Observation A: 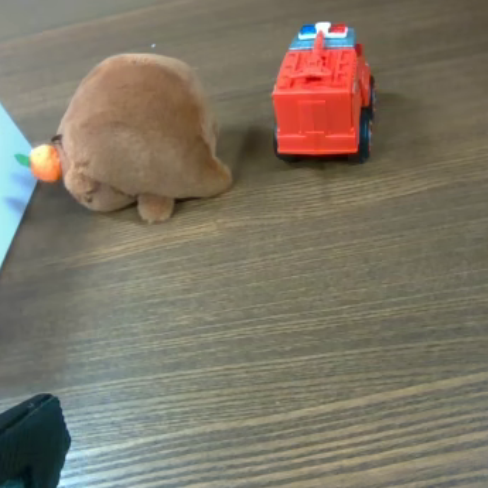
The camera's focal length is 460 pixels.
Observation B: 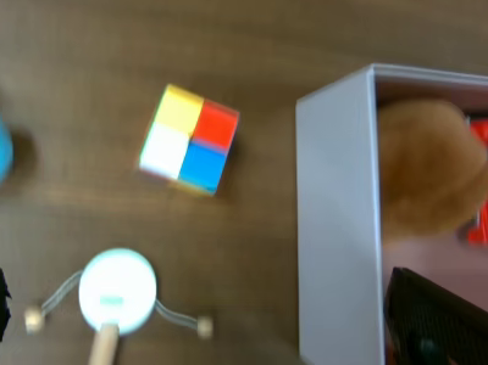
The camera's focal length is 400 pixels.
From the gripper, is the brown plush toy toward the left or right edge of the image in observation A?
Left

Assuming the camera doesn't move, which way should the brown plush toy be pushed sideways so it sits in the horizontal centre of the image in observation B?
Left

